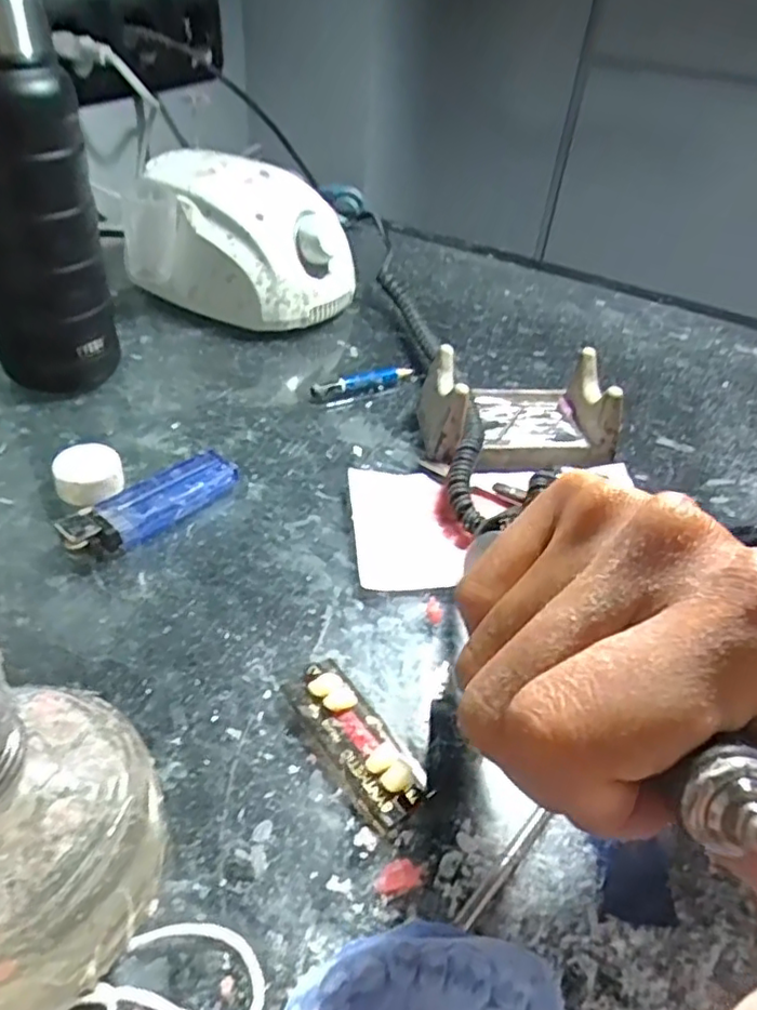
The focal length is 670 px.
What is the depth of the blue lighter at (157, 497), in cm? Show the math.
Endpoints: (67, 548), (237, 467)
Real size ≈ 8.4 cm
Apparent size = √((237 − 67)² + (548 − 467)²) = 188 px
Depth = focal length × real size / apparent size = 670 × 8.4 / 188 = 29.9 cm
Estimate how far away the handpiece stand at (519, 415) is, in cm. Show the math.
Endpoints: (416, 407), (622, 411)
Real size ≈ 11.1 cm
Apparent size = √((622 − 416)² + (411 − 407)²) = 206 px
Depth = focal length × real size / apparent size = 670 × 11.1 / 206 = 36.1 cm
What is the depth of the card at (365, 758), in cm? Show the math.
Endpoints: (293, 682), (407, 819)
Real size ≈ 5.9 cm
Apparent size = √((407 − 293)² + (819 − 682)²) = 178 px
Depth = focal length × real size / apparent size = 670 × 5.9 / 178 = 22.2 cm
